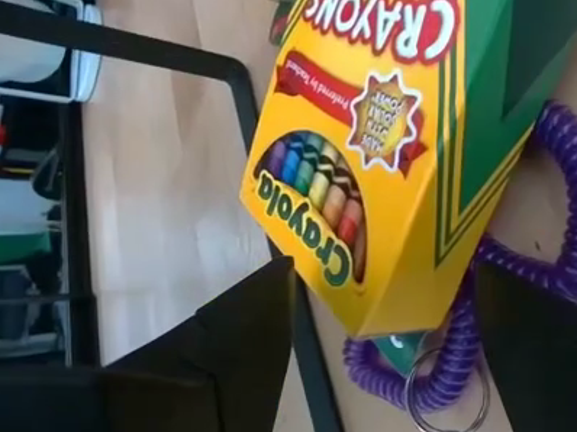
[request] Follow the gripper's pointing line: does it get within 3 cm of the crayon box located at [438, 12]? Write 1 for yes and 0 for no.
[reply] 0
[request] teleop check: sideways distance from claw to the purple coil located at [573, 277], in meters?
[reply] 0.041 m to the right
